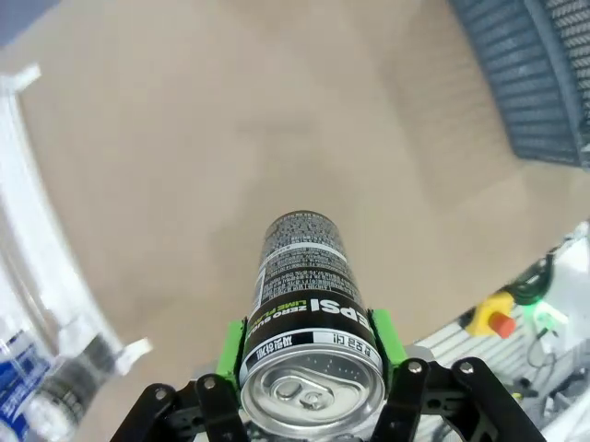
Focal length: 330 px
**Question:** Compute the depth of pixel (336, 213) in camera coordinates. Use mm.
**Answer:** Approximately 351 millimeters.

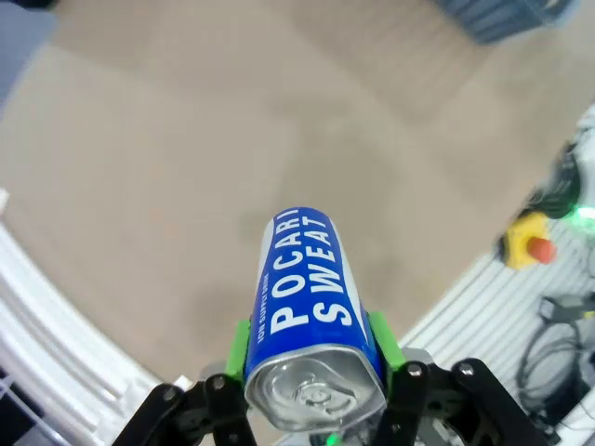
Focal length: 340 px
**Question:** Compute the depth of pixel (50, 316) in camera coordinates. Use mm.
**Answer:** Approximately 366 millimeters.

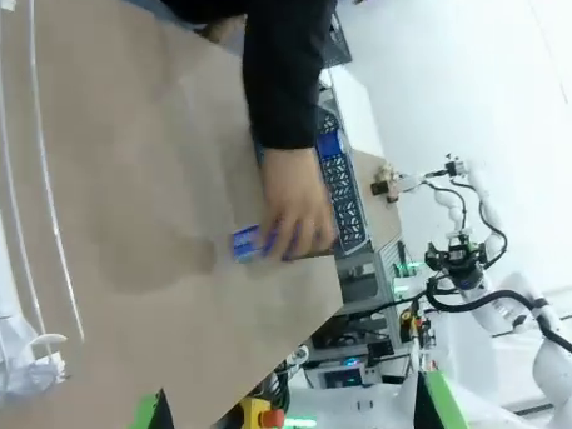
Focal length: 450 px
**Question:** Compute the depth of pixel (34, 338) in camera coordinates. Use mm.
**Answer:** Approximately 329 millimeters.

